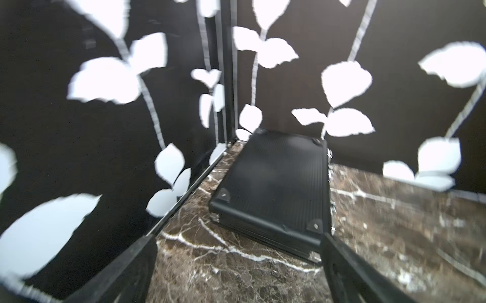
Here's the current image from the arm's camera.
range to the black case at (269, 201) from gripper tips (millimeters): 220
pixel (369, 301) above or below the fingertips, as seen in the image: below
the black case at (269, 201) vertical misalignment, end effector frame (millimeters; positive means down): 131
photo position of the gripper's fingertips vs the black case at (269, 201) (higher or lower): lower
